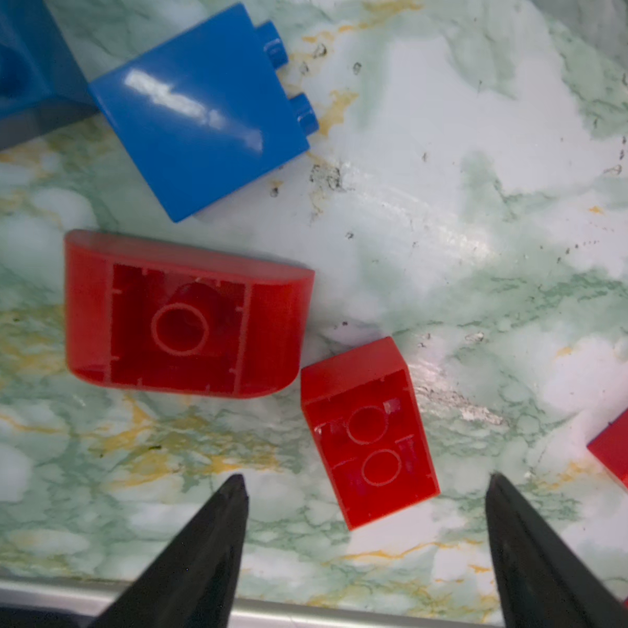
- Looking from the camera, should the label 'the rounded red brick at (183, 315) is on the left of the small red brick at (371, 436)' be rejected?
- no
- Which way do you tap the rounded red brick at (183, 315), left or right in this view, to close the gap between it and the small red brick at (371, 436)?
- right
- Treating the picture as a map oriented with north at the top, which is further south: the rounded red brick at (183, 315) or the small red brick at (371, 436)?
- the small red brick
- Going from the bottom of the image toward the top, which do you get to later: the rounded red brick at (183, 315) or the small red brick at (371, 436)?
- the rounded red brick
